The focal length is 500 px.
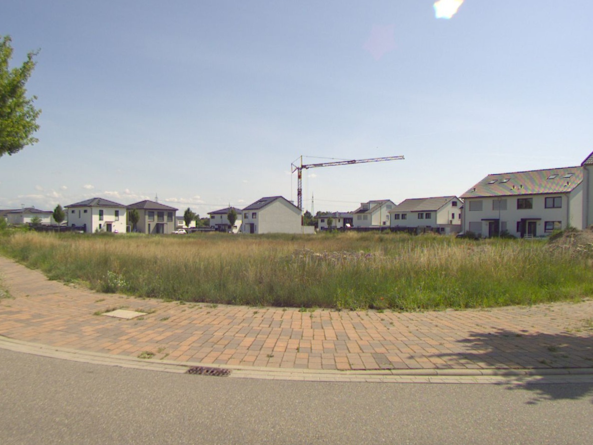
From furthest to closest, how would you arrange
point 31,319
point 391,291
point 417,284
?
1. point 417,284
2. point 391,291
3. point 31,319

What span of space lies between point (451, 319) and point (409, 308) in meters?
0.98

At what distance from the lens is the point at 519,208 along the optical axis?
68.7 meters

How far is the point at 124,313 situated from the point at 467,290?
672 centimetres

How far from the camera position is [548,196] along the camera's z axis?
6584 cm

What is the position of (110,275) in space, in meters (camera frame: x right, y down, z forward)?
(-4.33, 1.18, 11.08)

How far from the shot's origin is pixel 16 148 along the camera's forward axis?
37.4ft

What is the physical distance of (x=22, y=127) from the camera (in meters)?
10.7

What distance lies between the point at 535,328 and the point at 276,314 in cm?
395

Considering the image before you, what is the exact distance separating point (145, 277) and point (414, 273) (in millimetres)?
5938

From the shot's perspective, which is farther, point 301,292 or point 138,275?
point 138,275

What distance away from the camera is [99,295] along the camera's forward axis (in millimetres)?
10340

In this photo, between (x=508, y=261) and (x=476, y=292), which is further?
(x=508, y=261)

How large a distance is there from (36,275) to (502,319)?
12.5 m

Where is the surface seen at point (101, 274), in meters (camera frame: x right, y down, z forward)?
(-5.43, 1.39, 13.22)

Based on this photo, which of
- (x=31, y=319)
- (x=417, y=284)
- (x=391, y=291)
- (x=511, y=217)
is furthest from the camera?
(x=511, y=217)

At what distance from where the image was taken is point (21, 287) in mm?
11659

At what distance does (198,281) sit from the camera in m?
10.8

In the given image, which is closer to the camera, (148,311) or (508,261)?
(148,311)

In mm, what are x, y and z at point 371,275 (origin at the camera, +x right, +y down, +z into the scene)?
(1480, 1038, 10338)

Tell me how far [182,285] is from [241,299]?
145cm

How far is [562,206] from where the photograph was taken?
64.5 m

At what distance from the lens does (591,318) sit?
900 centimetres
